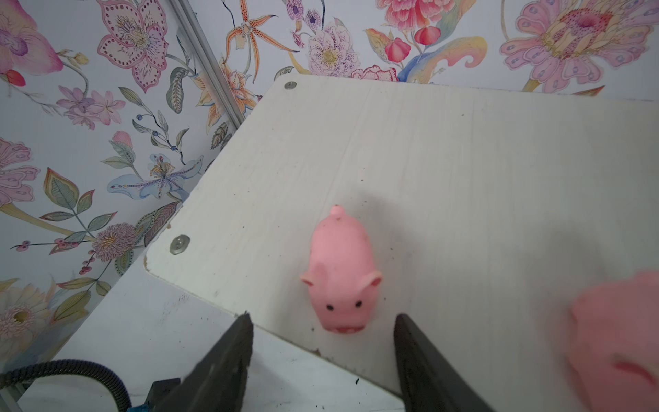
> how much do we shift the wrist sideways to center the fingers on the pig @ column 346, row 278
Tell me briefly.
Should be 0.4 in right.
